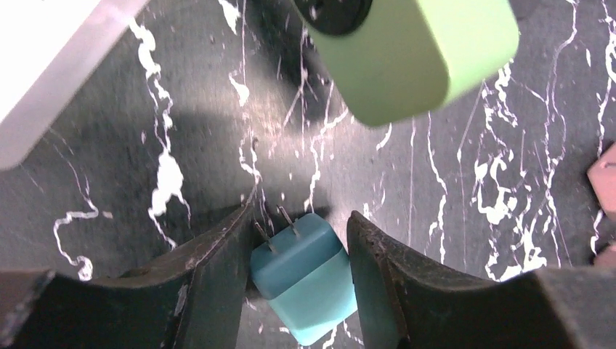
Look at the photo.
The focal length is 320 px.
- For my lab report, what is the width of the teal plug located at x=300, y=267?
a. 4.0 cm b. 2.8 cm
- a
